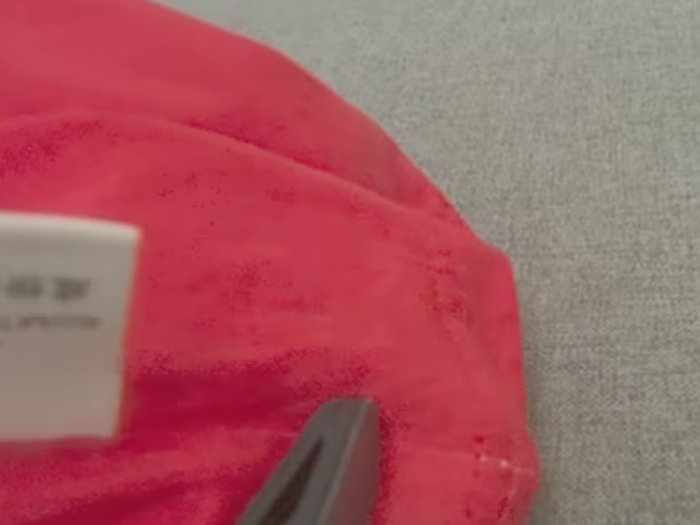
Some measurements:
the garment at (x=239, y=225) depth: 11.9 centimeters
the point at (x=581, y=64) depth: 22.9 centimeters
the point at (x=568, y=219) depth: 17.8 centimeters
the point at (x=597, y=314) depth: 15.5 centimeters
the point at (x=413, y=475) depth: 10.8 centimeters
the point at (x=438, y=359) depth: 11.6 centimeters
